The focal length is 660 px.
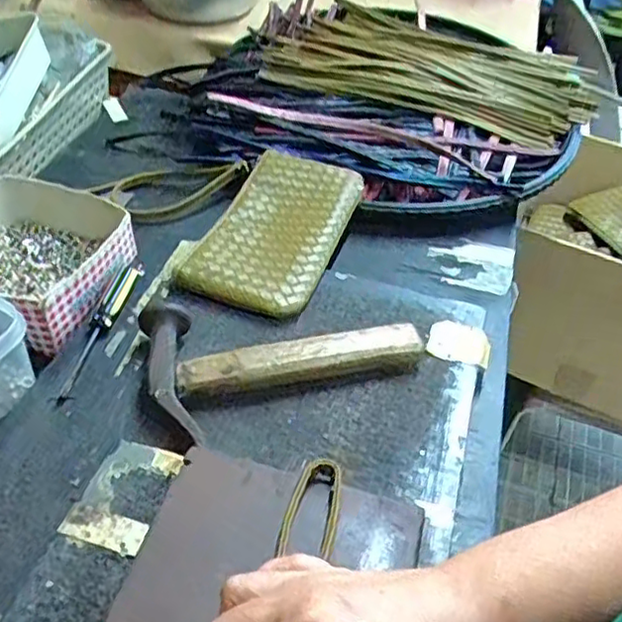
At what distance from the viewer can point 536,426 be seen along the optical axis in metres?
1.352

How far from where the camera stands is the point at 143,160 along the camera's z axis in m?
0.715

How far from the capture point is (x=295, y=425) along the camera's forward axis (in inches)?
17.92

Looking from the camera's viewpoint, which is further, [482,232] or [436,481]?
[482,232]

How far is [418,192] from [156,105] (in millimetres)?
329

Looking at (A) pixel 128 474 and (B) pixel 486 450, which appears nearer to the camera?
(A) pixel 128 474

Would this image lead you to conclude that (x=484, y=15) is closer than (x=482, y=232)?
No

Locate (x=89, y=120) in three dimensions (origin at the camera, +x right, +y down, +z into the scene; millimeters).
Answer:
(-264, -227, 785)

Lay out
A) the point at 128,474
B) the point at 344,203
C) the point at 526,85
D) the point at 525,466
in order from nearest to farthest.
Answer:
1. the point at 128,474
2. the point at 344,203
3. the point at 526,85
4. the point at 525,466

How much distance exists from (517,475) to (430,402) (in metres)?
0.947

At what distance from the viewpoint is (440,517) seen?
1.343 feet

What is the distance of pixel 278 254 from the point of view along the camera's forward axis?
0.562 m

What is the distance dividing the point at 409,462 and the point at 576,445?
1.043 metres

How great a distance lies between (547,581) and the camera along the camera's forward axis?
26.7 cm

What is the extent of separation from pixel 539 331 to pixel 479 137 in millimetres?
287

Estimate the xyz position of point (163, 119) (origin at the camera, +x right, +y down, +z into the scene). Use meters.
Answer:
(-0.166, -0.217, 0.744)

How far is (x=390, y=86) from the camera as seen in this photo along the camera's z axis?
74.7 cm

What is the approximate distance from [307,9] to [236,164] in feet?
1.210

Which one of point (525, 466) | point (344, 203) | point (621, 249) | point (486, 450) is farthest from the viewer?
point (525, 466)

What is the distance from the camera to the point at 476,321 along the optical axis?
534 millimetres

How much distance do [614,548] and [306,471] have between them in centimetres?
15.1

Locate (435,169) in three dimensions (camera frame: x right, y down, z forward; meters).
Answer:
(0.130, -0.148, 0.690)

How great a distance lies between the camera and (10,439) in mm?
434
